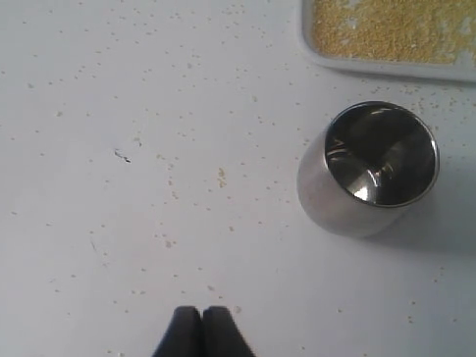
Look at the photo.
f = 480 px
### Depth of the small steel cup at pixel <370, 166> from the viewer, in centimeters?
Roughly 33.6 cm

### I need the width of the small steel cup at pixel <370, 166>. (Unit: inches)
Roughly 3.4 in

